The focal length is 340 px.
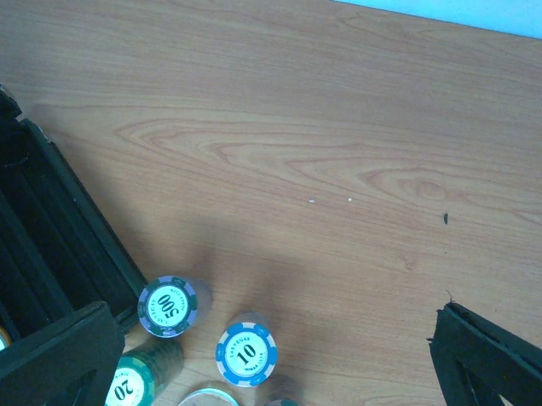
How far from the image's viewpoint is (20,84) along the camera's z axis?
1.098 feet

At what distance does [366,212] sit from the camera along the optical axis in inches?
12.21

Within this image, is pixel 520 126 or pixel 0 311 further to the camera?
pixel 520 126

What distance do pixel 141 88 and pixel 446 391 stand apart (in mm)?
347

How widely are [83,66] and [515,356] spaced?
40.4cm

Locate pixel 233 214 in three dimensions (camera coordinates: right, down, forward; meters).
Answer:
(-0.034, 0.011, 0.308)

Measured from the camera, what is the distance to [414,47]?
35.1 centimetres

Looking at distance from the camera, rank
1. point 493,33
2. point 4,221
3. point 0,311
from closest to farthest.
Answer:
1. point 0,311
2. point 4,221
3. point 493,33

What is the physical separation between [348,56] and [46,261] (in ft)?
1.148

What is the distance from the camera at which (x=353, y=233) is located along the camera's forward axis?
30.5cm

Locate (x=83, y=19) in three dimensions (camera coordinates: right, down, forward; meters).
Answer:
(-0.200, -0.197, 0.352)

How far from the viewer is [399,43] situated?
35.2 cm

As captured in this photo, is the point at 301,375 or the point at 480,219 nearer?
the point at 301,375

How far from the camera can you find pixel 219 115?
330 mm

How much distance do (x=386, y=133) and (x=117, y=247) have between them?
269 millimetres

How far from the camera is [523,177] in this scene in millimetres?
320

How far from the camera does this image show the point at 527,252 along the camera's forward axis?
0.303 m

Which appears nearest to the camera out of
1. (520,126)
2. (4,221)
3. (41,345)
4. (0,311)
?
(41,345)

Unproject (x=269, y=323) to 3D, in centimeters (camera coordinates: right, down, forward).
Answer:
(-0.1, 10.3, 28.6)

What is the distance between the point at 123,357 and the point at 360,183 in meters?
0.239

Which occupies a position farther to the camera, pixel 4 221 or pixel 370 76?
pixel 370 76

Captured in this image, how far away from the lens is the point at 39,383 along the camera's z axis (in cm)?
6.4

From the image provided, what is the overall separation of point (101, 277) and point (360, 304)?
0.226 metres
